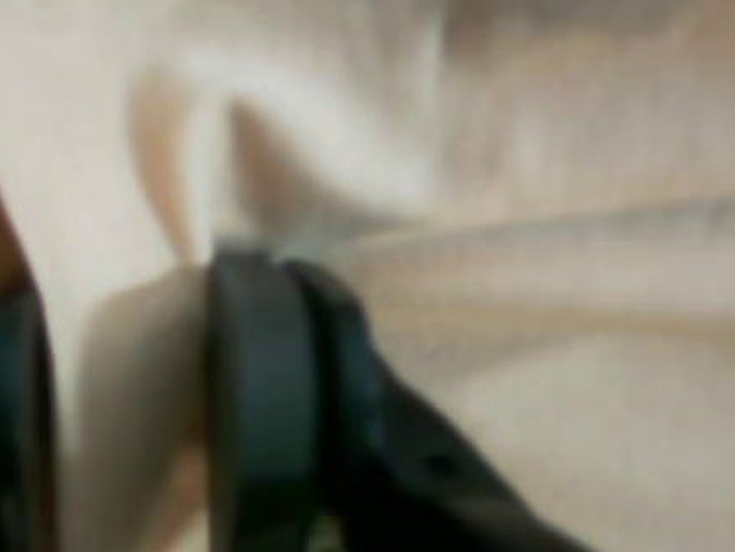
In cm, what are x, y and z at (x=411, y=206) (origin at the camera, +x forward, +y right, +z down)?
(11.4, 0.4, -0.8)

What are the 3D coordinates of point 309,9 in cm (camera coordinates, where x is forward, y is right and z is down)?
(10.8, -0.7, -3.0)

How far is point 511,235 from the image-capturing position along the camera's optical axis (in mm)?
119

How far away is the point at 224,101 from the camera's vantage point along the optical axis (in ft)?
0.346

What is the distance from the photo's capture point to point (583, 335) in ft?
0.408

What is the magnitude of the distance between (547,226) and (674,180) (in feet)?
0.052

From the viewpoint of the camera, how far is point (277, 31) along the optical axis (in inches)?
4.24

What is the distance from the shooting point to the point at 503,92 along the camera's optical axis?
4.55 inches

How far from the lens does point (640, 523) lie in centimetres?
12.9

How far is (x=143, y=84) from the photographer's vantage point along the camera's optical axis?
0.104 m

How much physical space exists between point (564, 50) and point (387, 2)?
0.83 inches

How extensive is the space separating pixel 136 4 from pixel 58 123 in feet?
0.052

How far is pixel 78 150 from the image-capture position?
0.101 m

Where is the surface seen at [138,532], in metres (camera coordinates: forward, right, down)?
(0.111, -0.029, 0.032)

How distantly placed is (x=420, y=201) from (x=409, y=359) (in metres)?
0.020

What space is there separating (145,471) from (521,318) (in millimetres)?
50

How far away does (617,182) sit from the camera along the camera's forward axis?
0.121 m

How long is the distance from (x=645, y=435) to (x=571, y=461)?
0.010 metres
